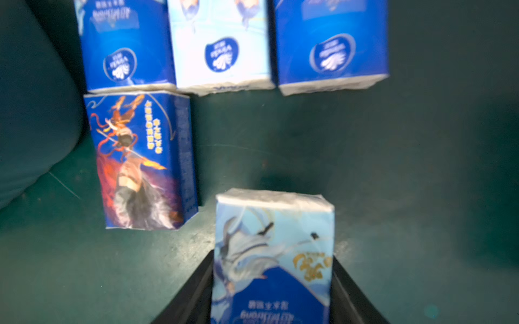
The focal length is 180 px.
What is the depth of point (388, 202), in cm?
12.0
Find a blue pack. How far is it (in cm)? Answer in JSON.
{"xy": [123, 28], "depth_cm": 9.6}
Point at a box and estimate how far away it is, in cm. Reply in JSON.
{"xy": [139, 123], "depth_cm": 10.1}
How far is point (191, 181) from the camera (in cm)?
12.2
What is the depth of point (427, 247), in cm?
12.0
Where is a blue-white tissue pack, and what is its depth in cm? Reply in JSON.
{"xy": [274, 227], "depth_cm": 7.2}
